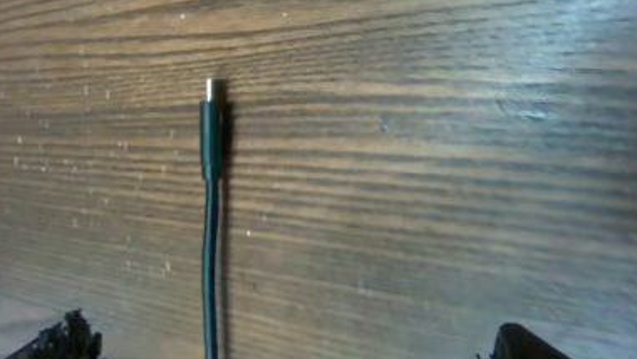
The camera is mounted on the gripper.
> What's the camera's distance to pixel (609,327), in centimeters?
roughly 13.4 cm
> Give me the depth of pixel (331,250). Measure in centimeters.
roughly 16.9 cm
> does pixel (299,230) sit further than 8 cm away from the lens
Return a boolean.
true
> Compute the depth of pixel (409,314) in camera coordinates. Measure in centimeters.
roughly 16.0 cm
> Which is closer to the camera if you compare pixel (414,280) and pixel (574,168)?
pixel (574,168)
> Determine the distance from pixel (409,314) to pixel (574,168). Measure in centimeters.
roughly 6.1 cm
